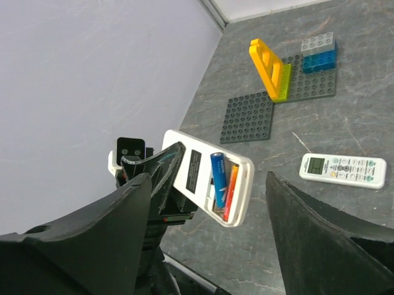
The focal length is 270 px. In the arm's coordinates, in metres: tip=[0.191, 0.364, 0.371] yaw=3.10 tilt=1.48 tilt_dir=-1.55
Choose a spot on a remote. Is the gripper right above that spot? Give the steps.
Remote: pixel (202, 186)
Where the gripper would land: (352, 264)
Error right in the image: about -0.044 m
Error up in the image: about 0.026 m
Image right, in the arm's axes = (cos(yaw), sin(yaw)) = (cos(3.10), sin(3.10)) = (-0.999, 0.042)
Image up, in the arm's axes = (-sin(yaw), cos(yaw)) = (-0.042, -0.999)
Move = error right * image right + error up * image up = -0.044 * (-0.999, 0.042) + 0.026 * (-0.042, -0.999) = (0.043, -0.028) m
New position = tip + move = (0.191, 0.364) + (0.043, -0.028) = (0.234, 0.336) m
Length of the move = sqrt(0.043^2 + (-0.028)^2) = 0.051 m
Lined up (within 0.02 m)? 0.051 >= 0.02, so no
